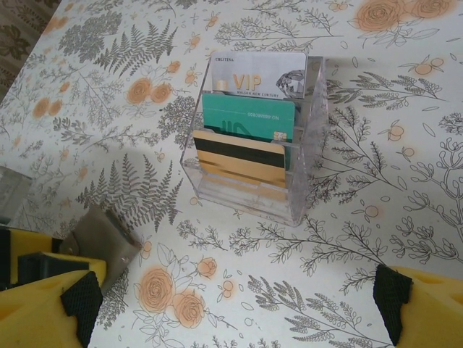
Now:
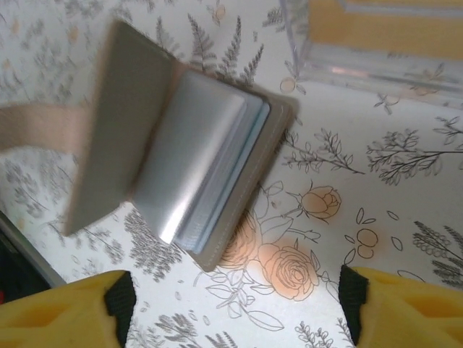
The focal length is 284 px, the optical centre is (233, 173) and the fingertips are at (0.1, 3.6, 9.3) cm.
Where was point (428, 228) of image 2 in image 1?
[254, 278]
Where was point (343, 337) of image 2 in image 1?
[215, 347]
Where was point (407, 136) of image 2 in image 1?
[246, 231]
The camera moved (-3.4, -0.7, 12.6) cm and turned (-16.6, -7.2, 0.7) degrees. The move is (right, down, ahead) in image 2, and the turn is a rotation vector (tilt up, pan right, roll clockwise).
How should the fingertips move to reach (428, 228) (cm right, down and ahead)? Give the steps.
Same point in image 1: (254, 278)
Lens distortion: small
Corrected for the turn = (254, 278) rotated by (16.6, 7.2, -0.7) degrees = (289, 192)
Shift in x = 289 - 428 = -139 px
Pixels from centre = 289 - 233 = 56 px
Depth = (focal length * move right - pixels from centre * move ahead) / shift = (284 * (-3.4) - 56 * 12.6) / (-139) = (-965.6 - 705.6) / (-139) = -1671.2 / (-139) = 12.0 cm
Right of the camera: about 8.4 cm
Down from the camera: about 2.3 cm
Offset = (right, down, depth) - fingertips = (8.4, 2.3, 12.0) - (0.1, 3.6, 9.3) = (8.3, -1.3, 2.7) cm
Between the fingers? no
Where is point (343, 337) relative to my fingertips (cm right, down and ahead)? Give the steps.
Same point in image 1: (215, 347)
Lens distortion: small
Corrected for the turn = (215, 347) rotated by (16.6, 7.2, -0.7) degrees = (252, 248)
Shift in x = 252 - 343 = -91 px
Pixels from centre = 252 - 233 = 19 px
Depth = (focal length * move right - pixels from centre * move ahead) / shift = (284 * (-3.4) - 19 * 12.6) / (-91) = (-965.6 - 239.4) / (-91) = -1205 / (-91) = 13.2 cm
Right of the camera = (x - centre x) * depth / focal length = (343 - 233) * 13.2 / 284 = 5.1 cm
Down from the camera = (y - centre y) * depth / focal length = (337 - 173) * 13.2 / 284 = 7.6 cm
Offset = (right, down, depth) - fingertips = (5.1, 7.6, 13.2) - (0.1, 3.6, 9.3) = (5.0, 4.0, 3.9) cm
Between the fingers? no
